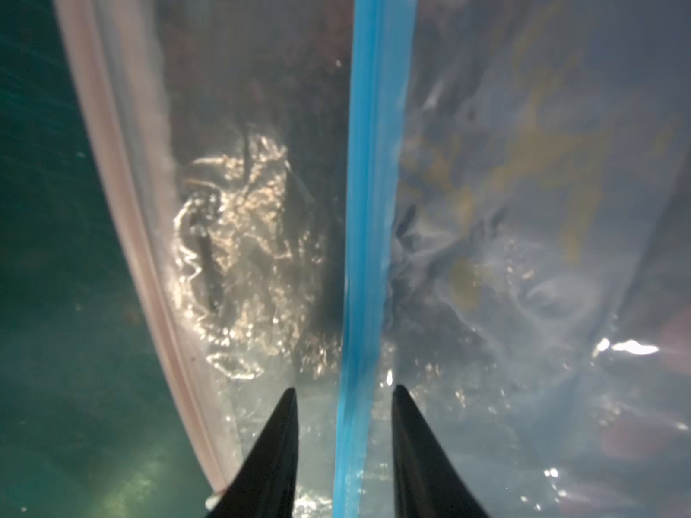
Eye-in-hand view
Of the two, the point at (x=505, y=260) and the point at (x=605, y=492), the one nearest the camera is the point at (x=505, y=260).
By my estimate, the blue strip at (x=367, y=202) is 74 mm from the camera.
The photo places the point at (x=398, y=115) at a depth of 65 mm.
The camera sees the point at (x=90, y=145) at a depth of 72 mm.
From the camera's viewpoint, the closer of the point at (x=340, y=491) and the point at (x=245, y=211) is the point at (x=245, y=211).
As the crow flies, the blue strip at (x=367, y=202) to the point at (x=340, y=491) is 126 mm.
